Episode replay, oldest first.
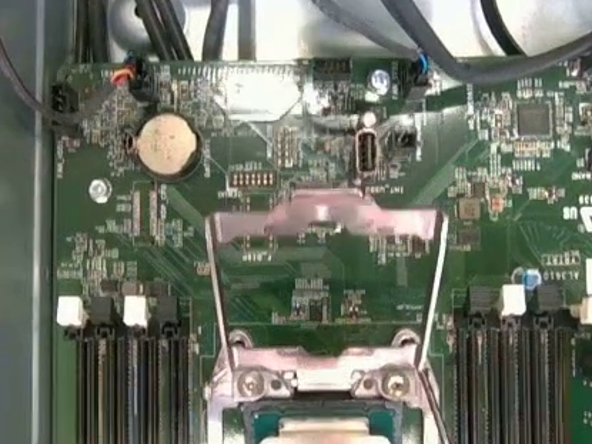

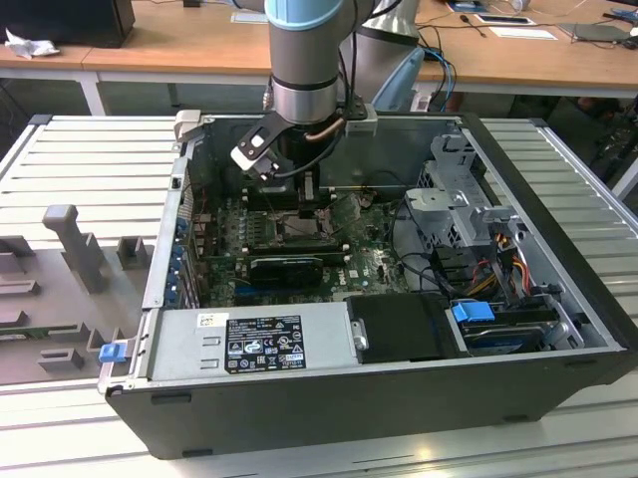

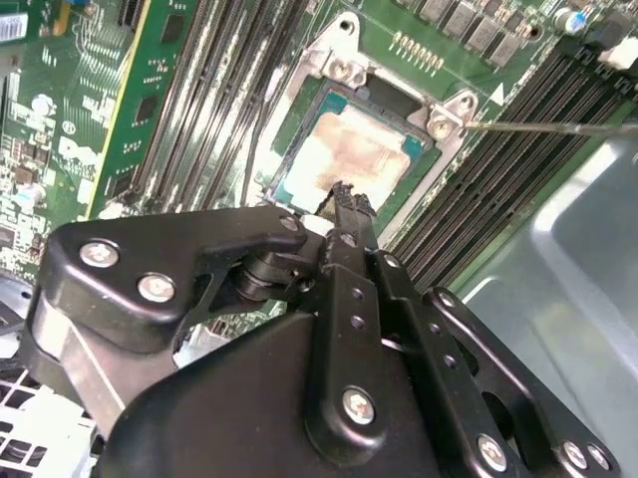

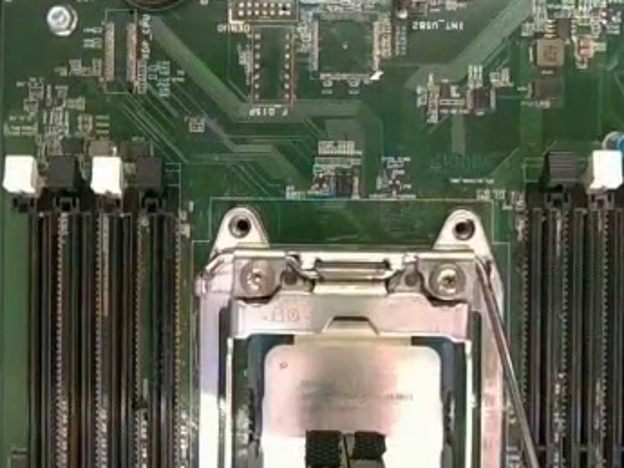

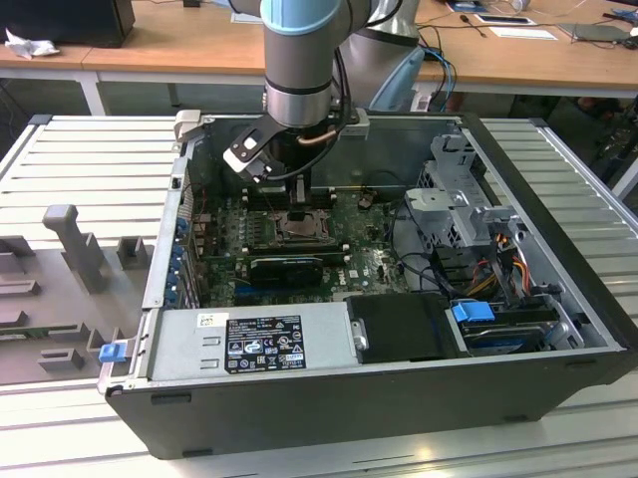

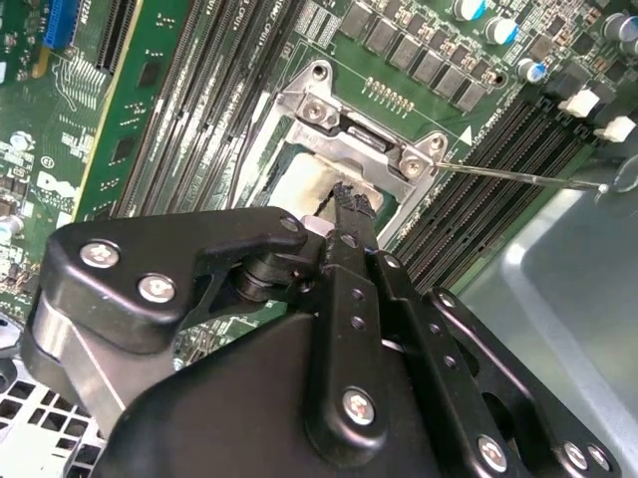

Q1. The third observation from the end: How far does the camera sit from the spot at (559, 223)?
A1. 177 mm

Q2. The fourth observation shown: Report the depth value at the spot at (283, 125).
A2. 180 mm

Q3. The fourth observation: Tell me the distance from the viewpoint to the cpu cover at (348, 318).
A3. 176 mm

